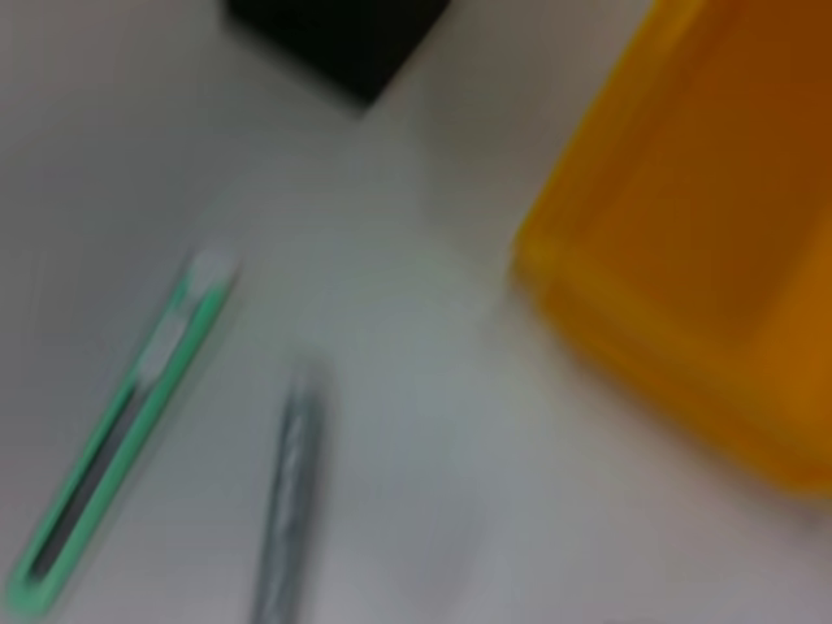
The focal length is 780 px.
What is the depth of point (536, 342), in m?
0.285
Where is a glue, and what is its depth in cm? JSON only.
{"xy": [289, 508], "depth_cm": 26.3}
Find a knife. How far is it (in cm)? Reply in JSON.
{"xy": [124, 449], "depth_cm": 26.4}
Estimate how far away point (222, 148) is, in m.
0.297
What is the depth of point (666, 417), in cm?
27.8
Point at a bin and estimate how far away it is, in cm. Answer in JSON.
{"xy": [702, 260], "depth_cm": 28.9}
